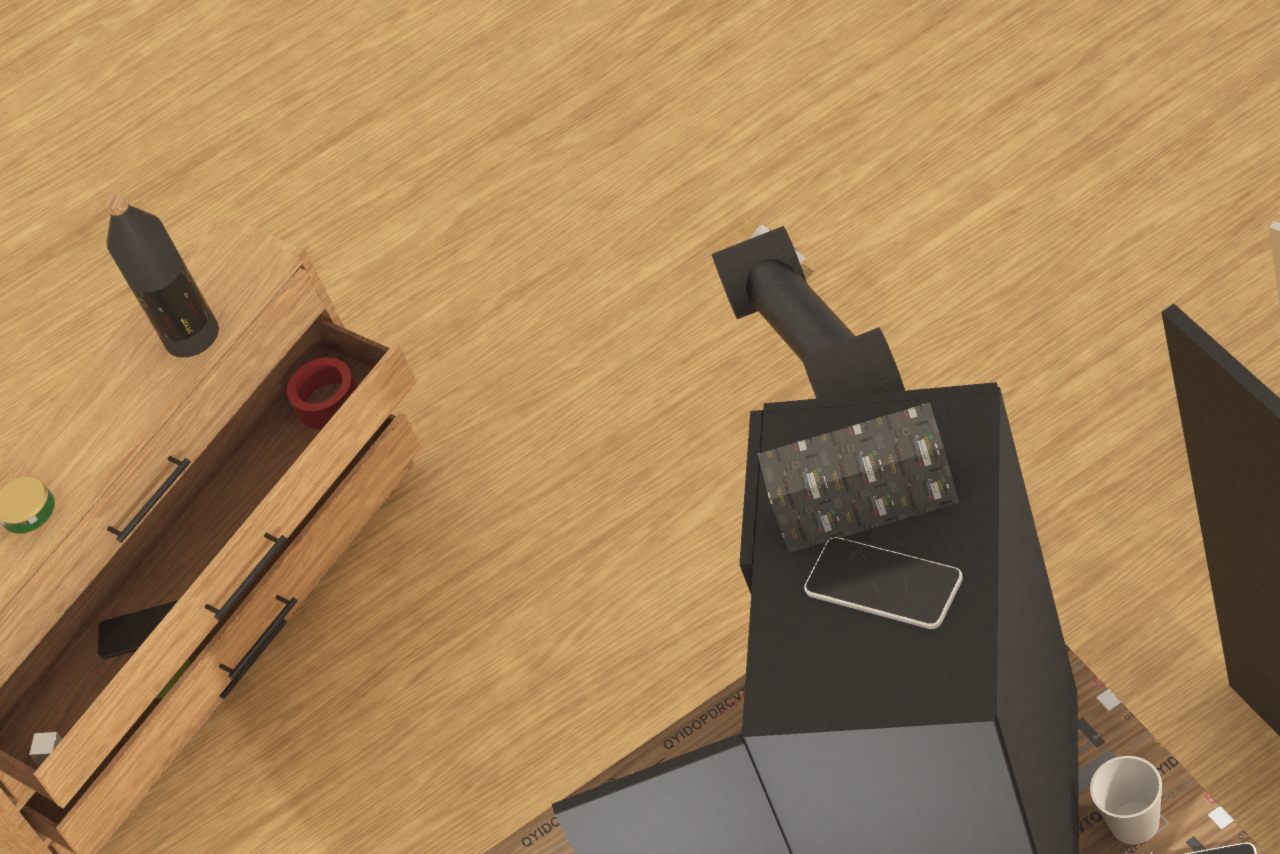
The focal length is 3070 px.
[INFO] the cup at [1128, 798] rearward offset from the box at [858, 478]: 0.5 meters.
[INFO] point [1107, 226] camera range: 5.1 meters.
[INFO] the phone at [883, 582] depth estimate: 3.1 meters.
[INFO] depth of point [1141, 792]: 3.5 meters.
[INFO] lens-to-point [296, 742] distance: 4.8 meters.
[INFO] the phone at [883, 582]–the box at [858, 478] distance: 0.1 meters.
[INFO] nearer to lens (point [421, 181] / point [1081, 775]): Point [1081, 775].
